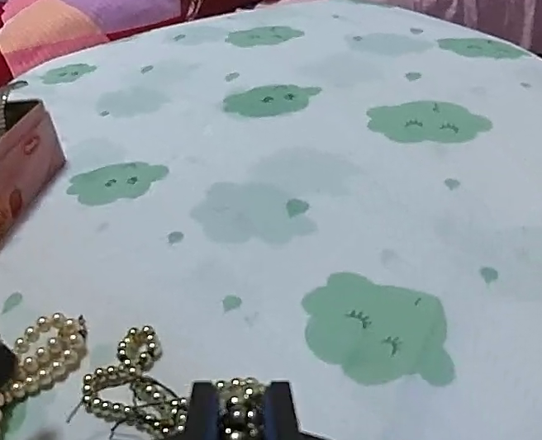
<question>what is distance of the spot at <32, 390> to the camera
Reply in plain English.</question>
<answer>I'd say 17.6 centimetres.</answer>
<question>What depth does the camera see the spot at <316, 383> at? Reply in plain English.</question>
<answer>16.1 centimetres, roughly.</answer>
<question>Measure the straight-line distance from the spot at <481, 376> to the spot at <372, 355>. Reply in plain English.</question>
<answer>It's about 3.8 centimetres.</answer>
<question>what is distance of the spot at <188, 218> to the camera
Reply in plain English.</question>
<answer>It's 24.7 centimetres away.</answer>
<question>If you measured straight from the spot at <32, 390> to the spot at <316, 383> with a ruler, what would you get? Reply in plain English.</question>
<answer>Looks like 11.1 centimetres.</answer>
